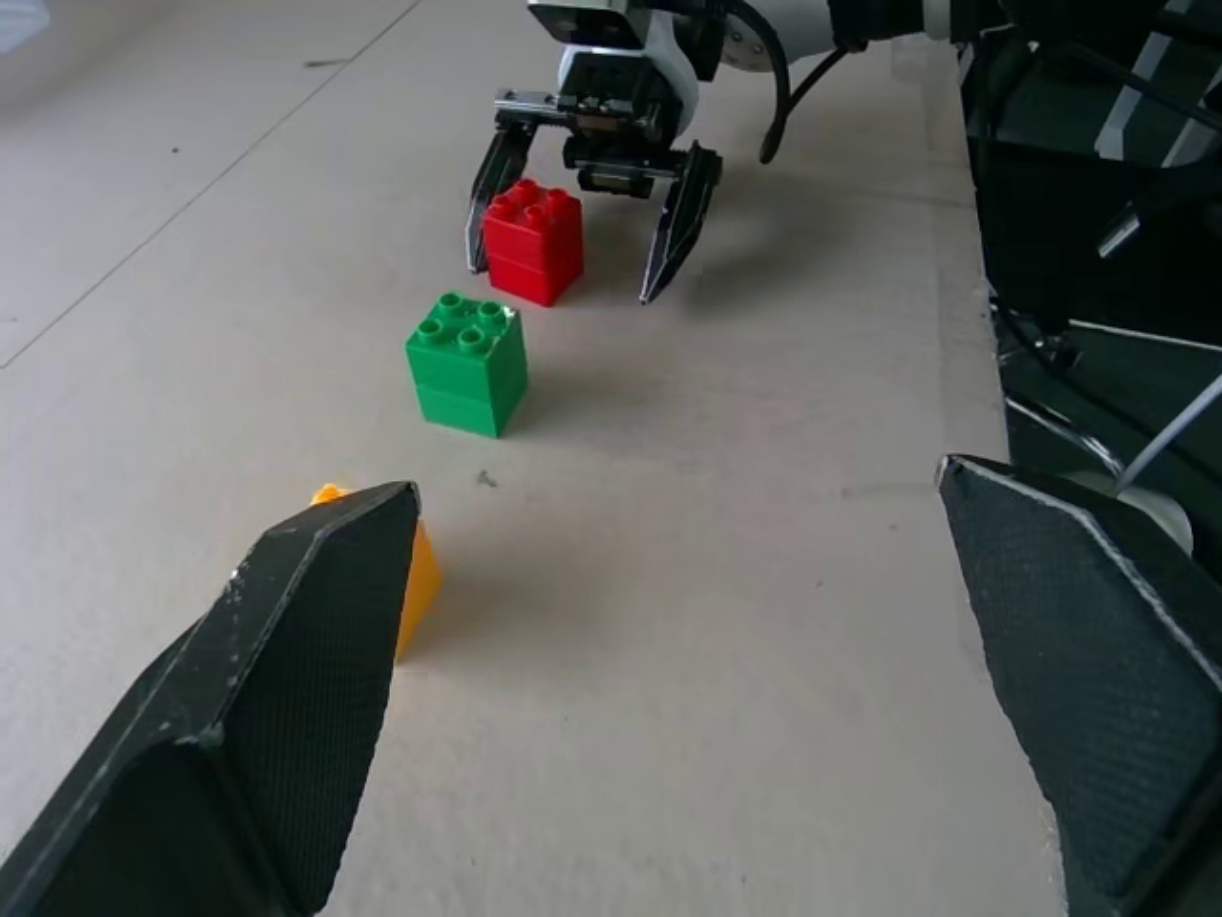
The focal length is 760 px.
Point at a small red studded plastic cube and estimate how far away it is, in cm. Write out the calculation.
Pixel: (531, 224)
Opposite edges: (533, 182), (533, 300)
Span in pixels = 300 − 182 = 118 px
True span ≈ 4.8 cm
Distance = focal length × true span ÷ span in pixels = 760 × 4.8 ÷ 118 = 30.9 cm
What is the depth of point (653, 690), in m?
0.21
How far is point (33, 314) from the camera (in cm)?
32.5
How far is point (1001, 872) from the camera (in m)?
0.18
